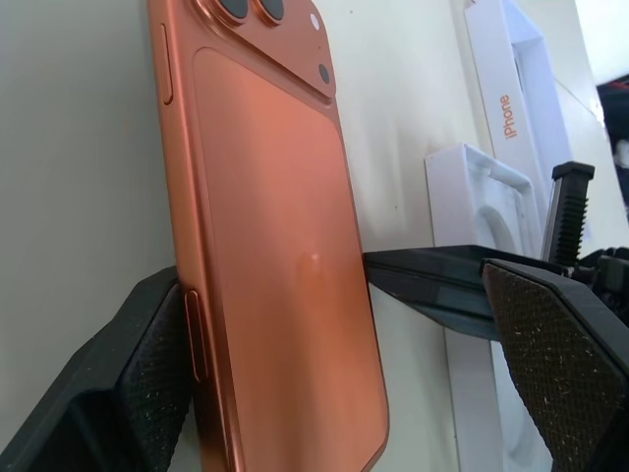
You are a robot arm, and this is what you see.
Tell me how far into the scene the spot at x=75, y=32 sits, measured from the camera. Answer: 9.1 cm
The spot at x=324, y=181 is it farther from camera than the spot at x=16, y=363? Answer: yes
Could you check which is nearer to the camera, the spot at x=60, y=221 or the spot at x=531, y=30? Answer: the spot at x=60, y=221
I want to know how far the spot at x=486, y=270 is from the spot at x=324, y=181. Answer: 5.5 cm
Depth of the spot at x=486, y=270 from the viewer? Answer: 10.0 cm
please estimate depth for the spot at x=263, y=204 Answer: 9.6 cm
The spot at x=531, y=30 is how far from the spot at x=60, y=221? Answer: 42.1 cm
